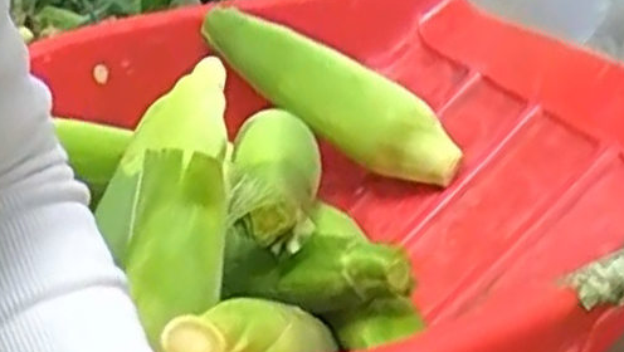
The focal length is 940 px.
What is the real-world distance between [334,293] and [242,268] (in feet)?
0.18

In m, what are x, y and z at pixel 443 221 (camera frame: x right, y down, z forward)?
(0.087, 0.031, 0.629)

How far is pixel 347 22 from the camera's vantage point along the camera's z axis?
86.1cm

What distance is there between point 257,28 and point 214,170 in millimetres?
266

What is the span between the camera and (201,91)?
24.08 inches

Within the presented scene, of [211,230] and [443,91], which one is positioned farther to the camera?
[443,91]

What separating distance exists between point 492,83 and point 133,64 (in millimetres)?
283

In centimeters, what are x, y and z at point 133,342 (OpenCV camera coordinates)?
(-5.8, 5.4, 30.2)

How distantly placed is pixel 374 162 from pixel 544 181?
0.12 meters

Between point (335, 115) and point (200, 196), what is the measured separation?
0.687ft

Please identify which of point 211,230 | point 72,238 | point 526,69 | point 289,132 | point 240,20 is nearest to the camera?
point 72,238

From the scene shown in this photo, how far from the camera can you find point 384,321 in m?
0.52

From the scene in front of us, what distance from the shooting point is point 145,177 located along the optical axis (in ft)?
1.65

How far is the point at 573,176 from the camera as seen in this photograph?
0.59 meters

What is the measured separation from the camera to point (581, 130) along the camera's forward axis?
605 mm

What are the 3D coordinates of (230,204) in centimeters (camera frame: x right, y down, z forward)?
(-4.3, 1.5, 49.8)

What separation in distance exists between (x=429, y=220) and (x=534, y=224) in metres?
0.07

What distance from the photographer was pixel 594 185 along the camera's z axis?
1.893 feet

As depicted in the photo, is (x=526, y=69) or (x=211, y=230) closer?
(x=211, y=230)

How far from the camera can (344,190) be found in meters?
0.72

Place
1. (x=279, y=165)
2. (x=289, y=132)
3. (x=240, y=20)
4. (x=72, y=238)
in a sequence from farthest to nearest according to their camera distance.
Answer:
(x=240, y=20) > (x=289, y=132) > (x=279, y=165) > (x=72, y=238)

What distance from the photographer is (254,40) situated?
0.73 meters

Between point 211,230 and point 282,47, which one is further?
point 282,47
